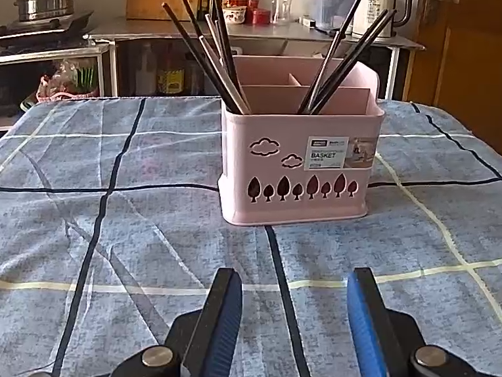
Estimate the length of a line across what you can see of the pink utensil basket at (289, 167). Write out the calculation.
Real span ≈ 14.3 cm
Opposite edges: (222, 138), (375, 146)
Apparent span = √((375 − 222)² + (146 − 138)²) = 153 px
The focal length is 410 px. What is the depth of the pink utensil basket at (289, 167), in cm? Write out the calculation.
Distance = focal length × real span / apparent span = 410 × 14.3 / 153 = 38.3 cm
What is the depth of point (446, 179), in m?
0.498
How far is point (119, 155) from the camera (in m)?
0.468
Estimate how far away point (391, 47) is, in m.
1.371
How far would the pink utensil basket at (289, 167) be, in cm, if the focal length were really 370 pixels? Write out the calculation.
Distance = focal length × real span / apparent span = 370 × 14.3 / 153 = 34.6 cm
